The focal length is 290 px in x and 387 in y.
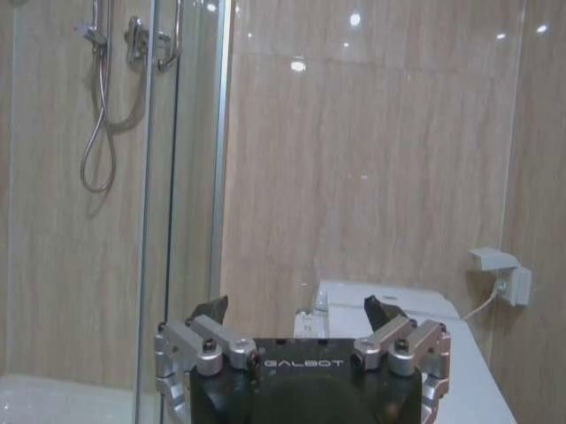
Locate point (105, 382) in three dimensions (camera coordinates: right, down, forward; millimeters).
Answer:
(-682, 484, 1085)

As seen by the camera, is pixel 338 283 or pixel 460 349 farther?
pixel 338 283

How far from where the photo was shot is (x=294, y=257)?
1.083 metres

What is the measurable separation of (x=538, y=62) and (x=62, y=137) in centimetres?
174.7

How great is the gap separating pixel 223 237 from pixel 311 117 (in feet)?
1.573

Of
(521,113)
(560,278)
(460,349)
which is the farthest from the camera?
(521,113)

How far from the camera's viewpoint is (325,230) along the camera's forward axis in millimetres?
1081

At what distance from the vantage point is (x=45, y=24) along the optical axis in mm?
1100

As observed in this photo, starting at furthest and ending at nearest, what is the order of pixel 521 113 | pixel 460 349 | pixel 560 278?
1. pixel 521 113
2. pixel 560 278
3. pixel 460 349

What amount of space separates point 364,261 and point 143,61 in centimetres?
99.5

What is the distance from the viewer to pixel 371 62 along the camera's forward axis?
1064 mm

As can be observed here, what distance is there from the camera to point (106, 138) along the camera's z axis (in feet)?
3.554

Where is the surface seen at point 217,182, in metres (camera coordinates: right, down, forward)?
(-0.247, -0.087, 1.053)

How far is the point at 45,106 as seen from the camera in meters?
1.101

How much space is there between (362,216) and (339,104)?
32.8 centimetres

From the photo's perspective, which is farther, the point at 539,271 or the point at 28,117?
the point at 28,117

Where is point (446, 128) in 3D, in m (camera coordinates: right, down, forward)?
(0.604, -0.238, 1.054)

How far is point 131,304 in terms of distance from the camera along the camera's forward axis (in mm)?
1070

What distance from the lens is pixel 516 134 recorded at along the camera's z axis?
103.9cm

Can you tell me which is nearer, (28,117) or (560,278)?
(560,278)

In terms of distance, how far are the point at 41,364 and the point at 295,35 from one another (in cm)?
135.9

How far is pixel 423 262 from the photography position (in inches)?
41.97

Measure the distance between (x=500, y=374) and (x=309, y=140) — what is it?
3.127ft
